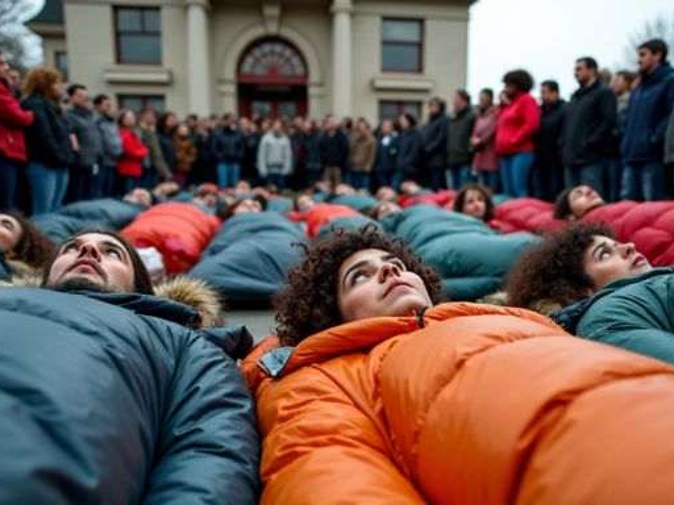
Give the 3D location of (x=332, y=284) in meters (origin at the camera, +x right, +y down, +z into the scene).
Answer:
(-0.02, 0.14, 2.26)

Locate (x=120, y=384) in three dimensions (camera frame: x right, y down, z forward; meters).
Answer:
(-0.48, 0.29, 1.19)

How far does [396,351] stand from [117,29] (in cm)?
1726

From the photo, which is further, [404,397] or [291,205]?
[291,205]

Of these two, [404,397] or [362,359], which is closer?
[404,397]

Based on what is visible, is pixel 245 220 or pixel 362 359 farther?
pixel 245 220

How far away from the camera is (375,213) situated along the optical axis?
21.3 feet

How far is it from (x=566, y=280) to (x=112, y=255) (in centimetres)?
221

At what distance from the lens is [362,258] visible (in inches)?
85.2

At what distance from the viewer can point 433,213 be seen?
5120mm

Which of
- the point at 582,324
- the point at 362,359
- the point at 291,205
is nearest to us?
the point at 362,359

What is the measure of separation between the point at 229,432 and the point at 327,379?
346 millimetres

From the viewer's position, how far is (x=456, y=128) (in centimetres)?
917

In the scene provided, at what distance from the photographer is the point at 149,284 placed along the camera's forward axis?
96.3 inches

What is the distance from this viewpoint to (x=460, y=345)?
1.24 meters

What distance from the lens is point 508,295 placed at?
3052 mm

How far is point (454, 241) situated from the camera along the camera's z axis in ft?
13.5

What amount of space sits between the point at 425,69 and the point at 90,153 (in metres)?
11.6

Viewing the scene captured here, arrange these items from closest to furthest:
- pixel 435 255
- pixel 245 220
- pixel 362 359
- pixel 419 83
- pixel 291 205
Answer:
pixel 362 359 < pixel 435 255 < pixel 245 220 < pixel 291 205 < pixel 419 83

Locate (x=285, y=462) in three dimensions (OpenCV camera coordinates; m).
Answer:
(-0.13, 0.54, 1.37)

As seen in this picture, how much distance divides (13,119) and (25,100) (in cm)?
83

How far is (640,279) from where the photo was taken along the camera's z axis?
7.29ft

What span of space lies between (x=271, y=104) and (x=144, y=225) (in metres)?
13.5
